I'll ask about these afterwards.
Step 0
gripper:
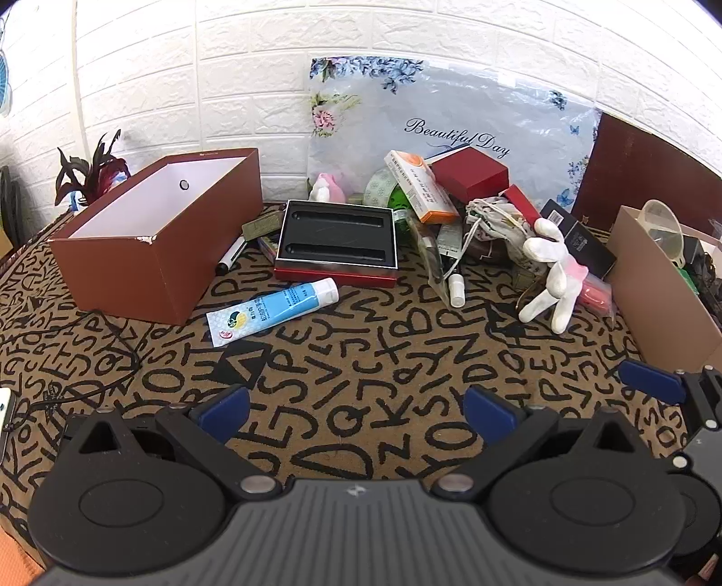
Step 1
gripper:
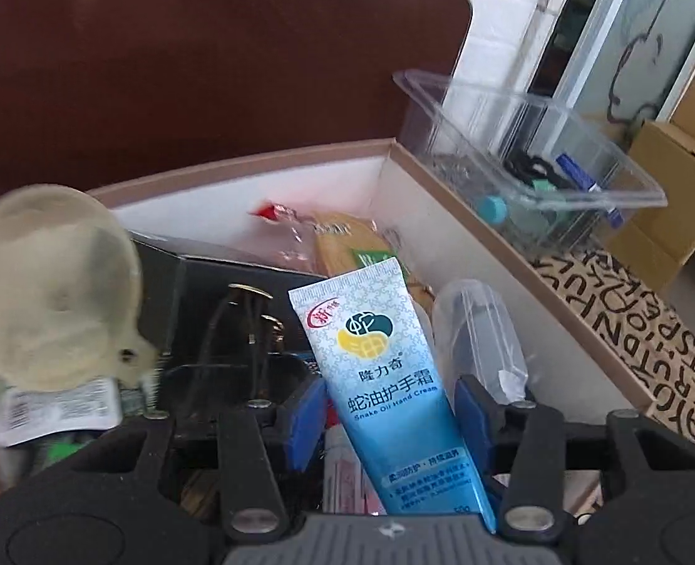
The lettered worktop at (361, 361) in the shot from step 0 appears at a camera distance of 307 mm.
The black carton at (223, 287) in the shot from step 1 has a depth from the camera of 203 mm.
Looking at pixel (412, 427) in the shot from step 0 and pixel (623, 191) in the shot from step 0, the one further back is pixel (623, 191) in the shot from step 0.
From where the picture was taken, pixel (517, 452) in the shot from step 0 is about 68 mm away.
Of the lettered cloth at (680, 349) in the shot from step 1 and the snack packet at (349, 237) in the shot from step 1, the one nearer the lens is the snack packet.
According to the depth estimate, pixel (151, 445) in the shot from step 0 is 80 mm from the camera.
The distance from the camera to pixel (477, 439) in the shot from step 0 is 244 mm.
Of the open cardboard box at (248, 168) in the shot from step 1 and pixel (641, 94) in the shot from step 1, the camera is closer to the open cardboard box at (248, 168) in the shot from step 1.
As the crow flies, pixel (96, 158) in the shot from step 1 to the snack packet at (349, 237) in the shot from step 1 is 228 mm.
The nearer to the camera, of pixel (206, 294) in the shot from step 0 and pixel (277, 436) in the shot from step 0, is pixel (277, 436) in the shot from step 0.
